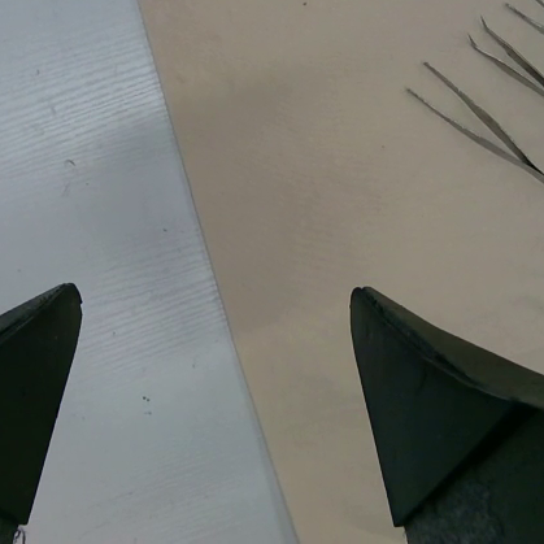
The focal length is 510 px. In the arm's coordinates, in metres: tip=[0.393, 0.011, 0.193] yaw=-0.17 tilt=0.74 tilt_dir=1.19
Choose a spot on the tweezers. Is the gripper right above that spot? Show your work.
Tweezers: pixel (519, 160)
Spot straight below the gripper: (178, 219)
Offset right in the image ~ 0.237 m
Offset up in the image ~ 0.037 m
Image right, in the arm's axes = (cos(yaw), sin(yaw)) = (cos(-0.17), sin(-0.17)) = (0.986, -0.169)
Image up, in the arm's axes = (-sin(yaw), cos(yaw)) = (0.169, 0.986)
Move = offset right * image right + offset up * image up = 0.237 * (0.986, -0.169) + 0.037 * (0.169, 0.986) = (0.240, -0.004) m
New position = tip + move = (0.393, 0.011) + (0.240, -0.004) = (0.633, 0.007) m
Length of the move = sqrt(0.240**2 + (-0.004)**2) = 0.240 m
Lined up (within 0.02 m)? 0.240 >= 0.02, so no
